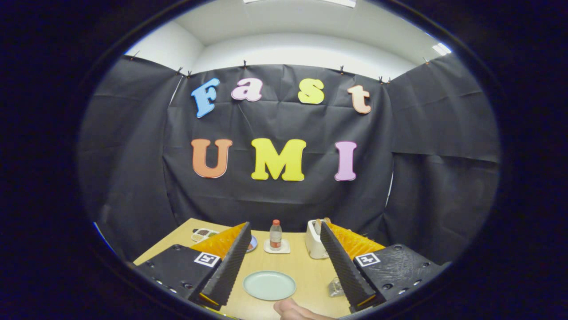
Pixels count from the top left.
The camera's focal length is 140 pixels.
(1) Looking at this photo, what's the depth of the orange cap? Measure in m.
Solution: About 0.593 m
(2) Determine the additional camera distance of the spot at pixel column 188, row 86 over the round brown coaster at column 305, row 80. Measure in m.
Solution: I don't see the round brown coaster anywhere in the frame.
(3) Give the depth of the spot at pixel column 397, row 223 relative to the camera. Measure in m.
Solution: About 0.718 m
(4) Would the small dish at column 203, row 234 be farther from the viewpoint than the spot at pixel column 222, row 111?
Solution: No
